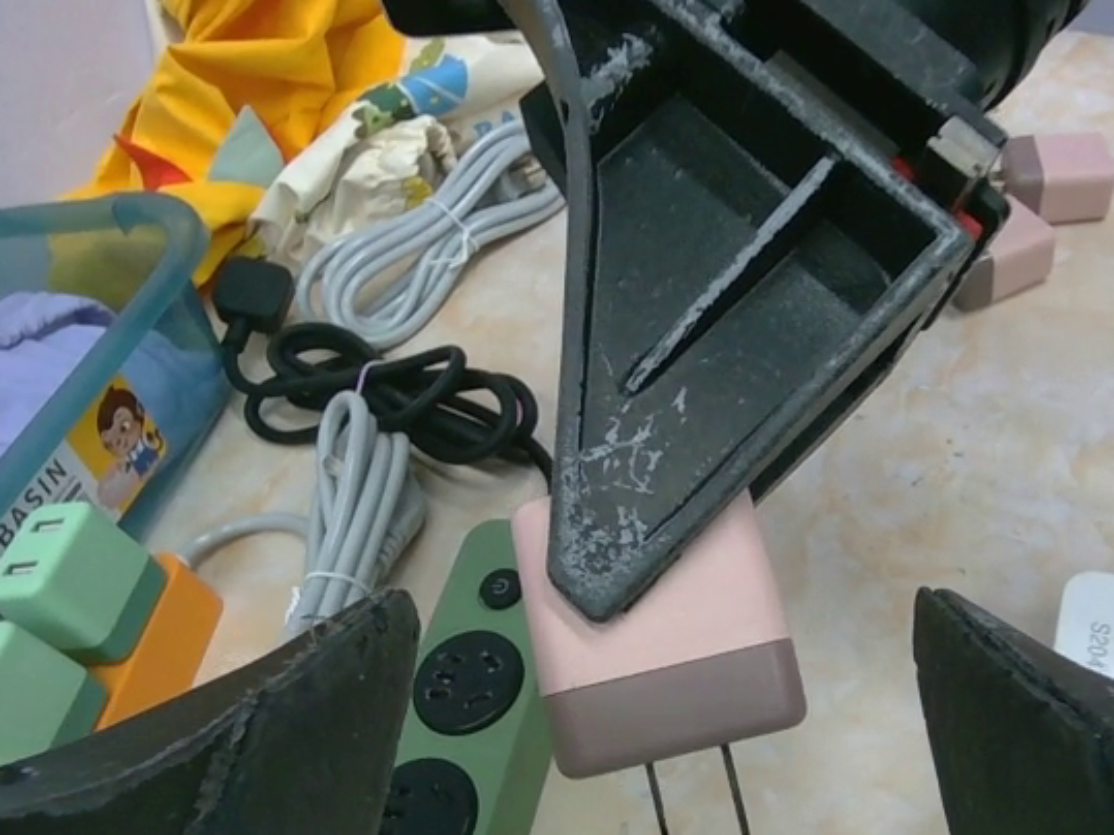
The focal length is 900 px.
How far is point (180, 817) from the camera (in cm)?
7.7
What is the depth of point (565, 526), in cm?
13.8
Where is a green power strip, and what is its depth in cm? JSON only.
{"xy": [474, 745], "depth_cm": 26.9}
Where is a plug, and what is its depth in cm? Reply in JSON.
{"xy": [77, 579], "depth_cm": 29.5}
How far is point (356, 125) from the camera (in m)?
0.48
